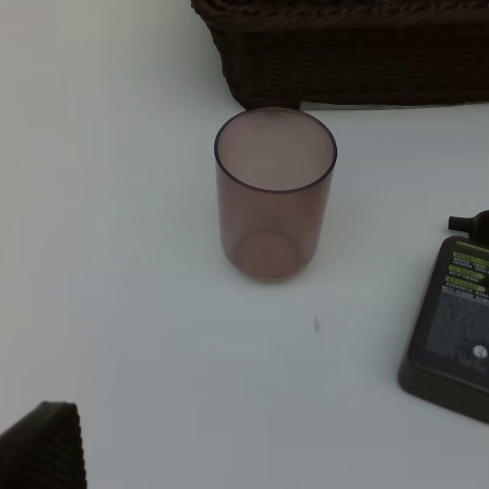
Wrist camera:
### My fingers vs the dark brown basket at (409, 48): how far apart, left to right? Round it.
Right: 10 centimetres

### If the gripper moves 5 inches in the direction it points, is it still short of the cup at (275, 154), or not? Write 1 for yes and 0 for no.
1

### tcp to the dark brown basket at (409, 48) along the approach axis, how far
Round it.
About 39 centimetres

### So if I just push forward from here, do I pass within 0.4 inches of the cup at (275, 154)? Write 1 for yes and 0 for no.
0

